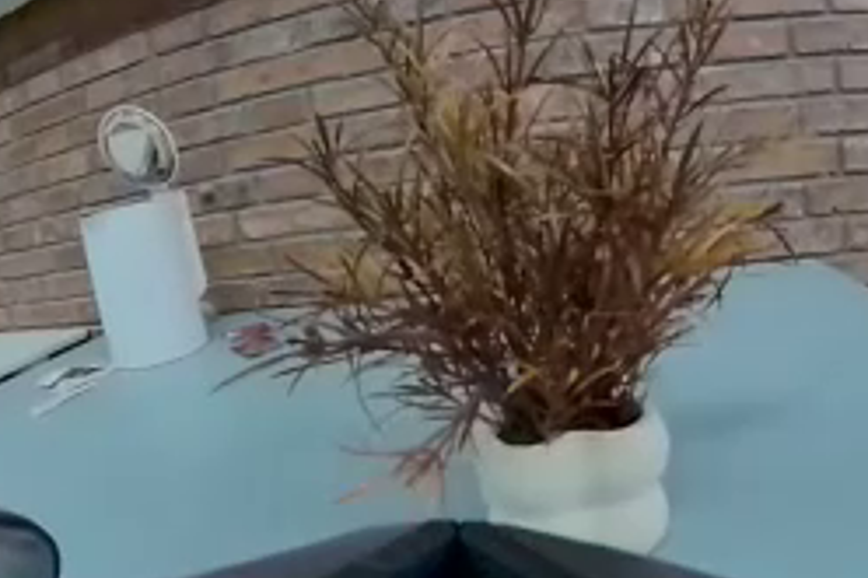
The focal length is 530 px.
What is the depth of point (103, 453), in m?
0.40
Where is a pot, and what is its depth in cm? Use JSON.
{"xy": [575, 478], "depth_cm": 21.4}
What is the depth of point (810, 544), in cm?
21.1
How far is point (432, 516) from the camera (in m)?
0.29
